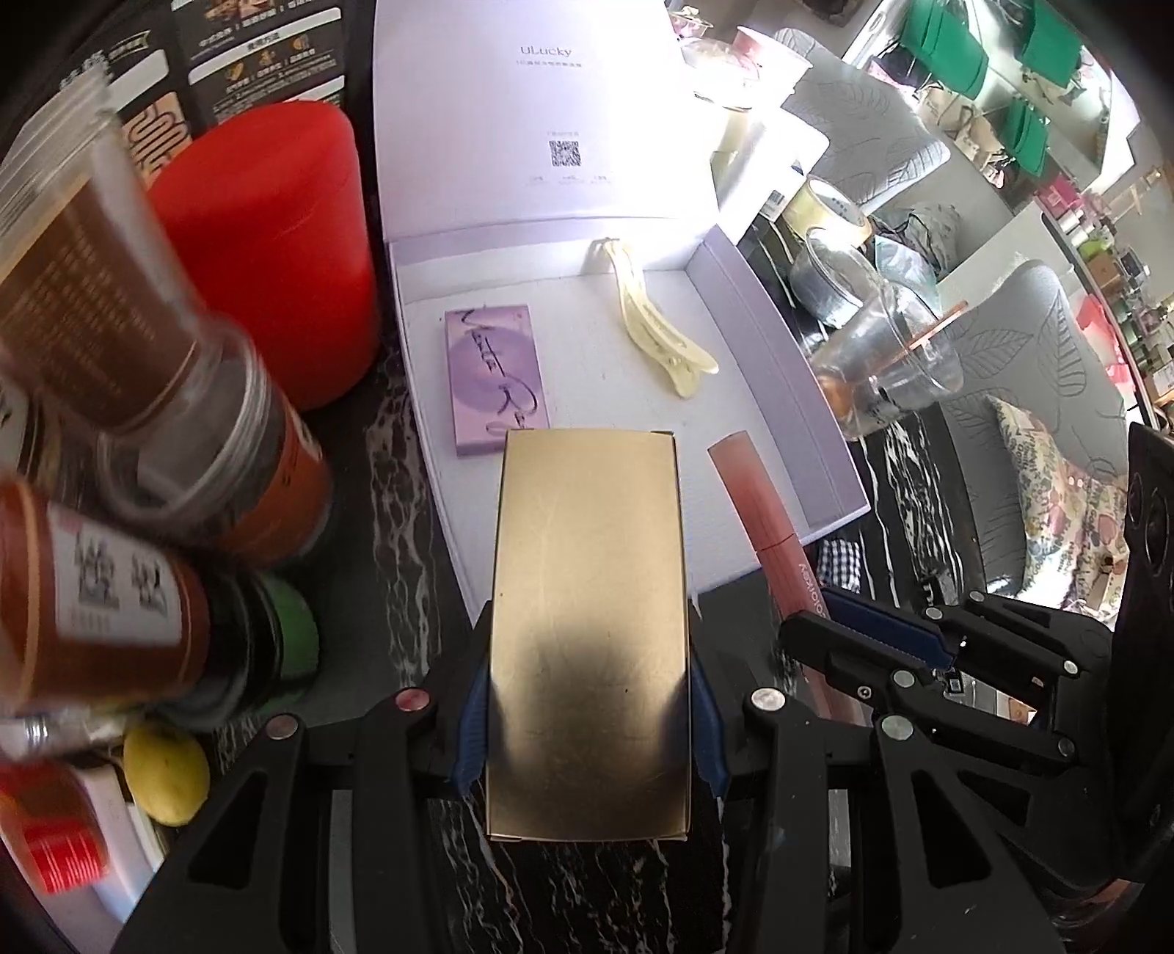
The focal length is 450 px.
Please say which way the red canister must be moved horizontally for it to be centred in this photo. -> Right.
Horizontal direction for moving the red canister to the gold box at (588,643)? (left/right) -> Right.
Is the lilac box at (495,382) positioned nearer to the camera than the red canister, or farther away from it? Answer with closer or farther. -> Farther.
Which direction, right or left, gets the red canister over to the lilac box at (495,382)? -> Right.
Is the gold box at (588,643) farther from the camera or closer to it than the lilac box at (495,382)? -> Closer.
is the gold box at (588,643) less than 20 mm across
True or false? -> False.
